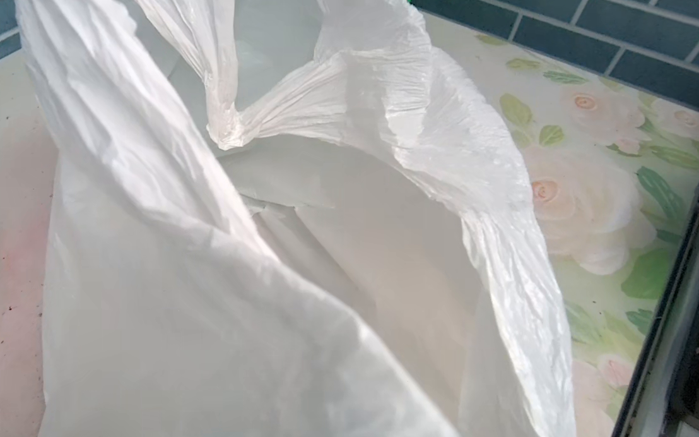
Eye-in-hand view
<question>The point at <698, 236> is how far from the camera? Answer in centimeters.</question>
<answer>44.1 cm</answer>
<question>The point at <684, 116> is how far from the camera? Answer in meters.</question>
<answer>0.558 m</answer>
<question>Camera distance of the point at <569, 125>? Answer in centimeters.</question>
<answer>52.7 cm</answer>
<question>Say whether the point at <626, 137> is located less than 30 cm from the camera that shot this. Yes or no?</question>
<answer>no</answer>
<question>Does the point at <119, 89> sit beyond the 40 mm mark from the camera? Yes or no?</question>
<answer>yes</answer>
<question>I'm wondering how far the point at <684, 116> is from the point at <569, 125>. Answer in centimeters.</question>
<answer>12.9 cm</answer>
